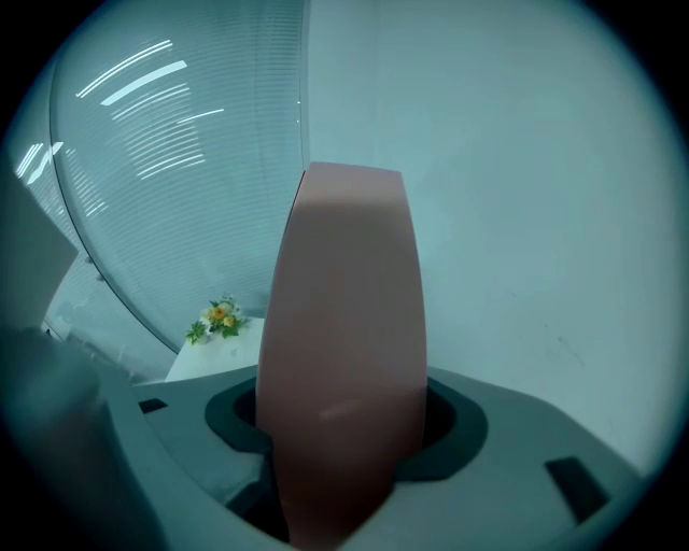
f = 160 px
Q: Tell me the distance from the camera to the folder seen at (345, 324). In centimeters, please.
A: about 6.2 cm
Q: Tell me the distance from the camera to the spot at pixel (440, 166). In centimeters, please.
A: about 35.0 cm
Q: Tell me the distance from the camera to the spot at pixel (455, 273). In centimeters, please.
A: about 40.9 cm
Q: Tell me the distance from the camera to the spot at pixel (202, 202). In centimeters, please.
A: about 47.1 cm
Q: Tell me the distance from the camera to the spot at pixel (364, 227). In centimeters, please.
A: about 8.0 cm
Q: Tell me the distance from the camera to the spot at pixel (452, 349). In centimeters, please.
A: about 46.8 cm
